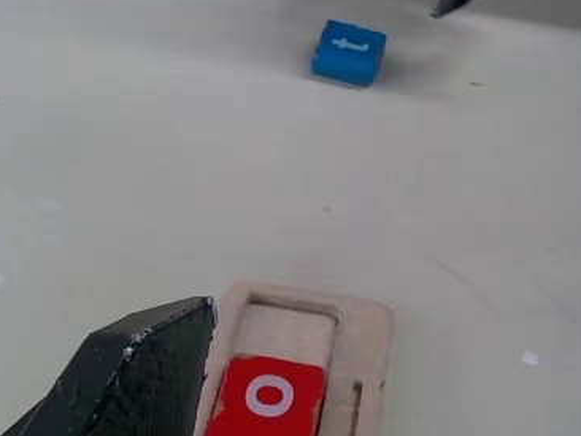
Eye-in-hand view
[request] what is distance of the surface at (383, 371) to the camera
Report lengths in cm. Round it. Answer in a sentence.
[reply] The range from the camera to the surface at (383, 371) is 20 centimetres.
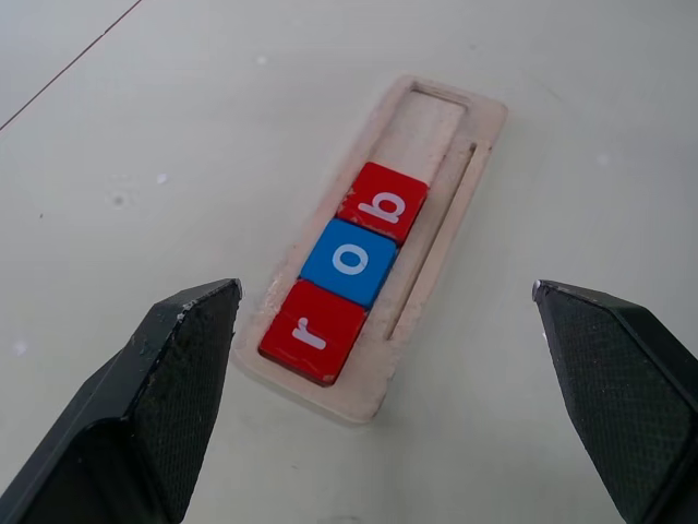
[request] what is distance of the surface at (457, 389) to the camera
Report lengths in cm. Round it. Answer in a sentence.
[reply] The range from the camera to the surface at (457, 389) is 16 centimetres.
